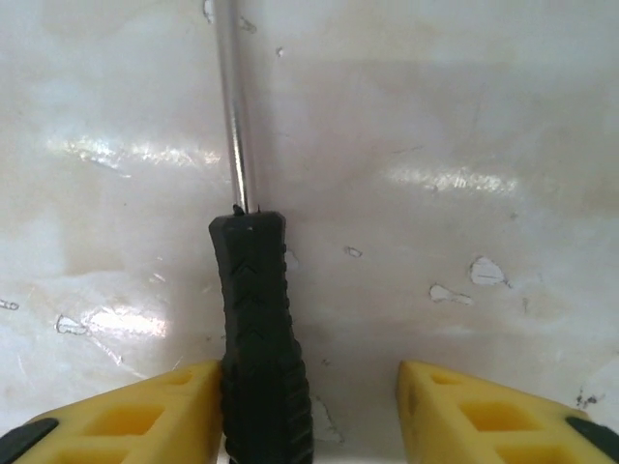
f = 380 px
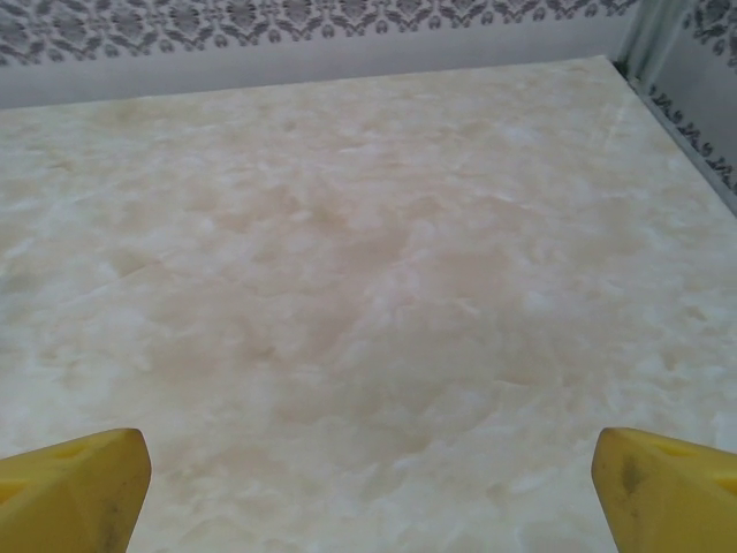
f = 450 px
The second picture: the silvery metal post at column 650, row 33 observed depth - 51.5 cm.
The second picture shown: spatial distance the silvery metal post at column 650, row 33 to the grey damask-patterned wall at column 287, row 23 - 41.2 cm.
